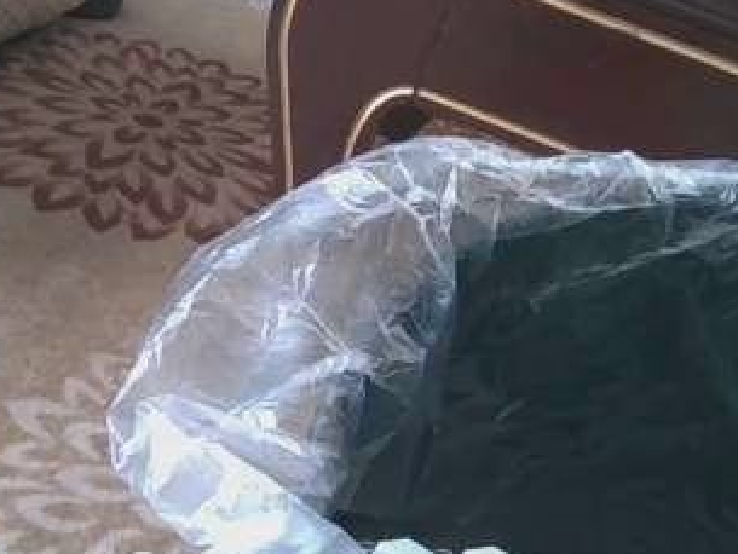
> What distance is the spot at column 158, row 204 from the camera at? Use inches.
About 42.3 inches from the camera.
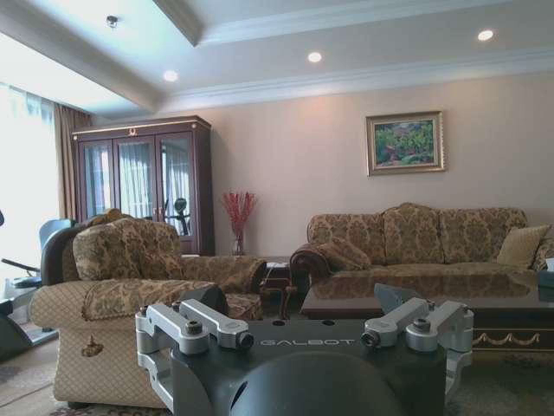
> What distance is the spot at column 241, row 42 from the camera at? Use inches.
About 117.9 inches from the camera.
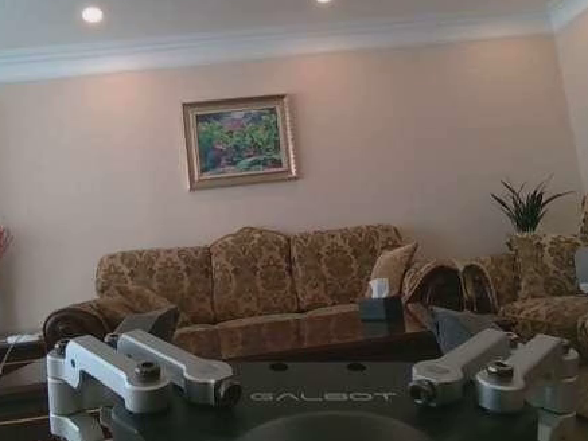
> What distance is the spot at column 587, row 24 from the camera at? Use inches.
About 149.3 inches from the camera.
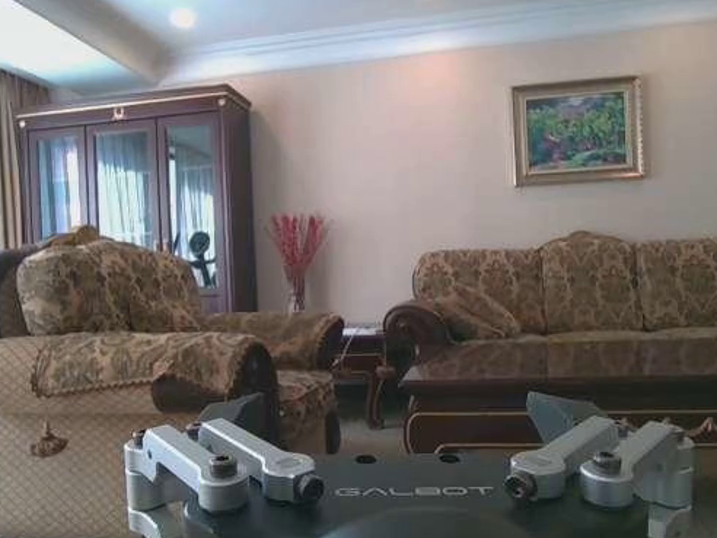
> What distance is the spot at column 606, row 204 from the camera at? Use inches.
About 140.5 inches from the camera.
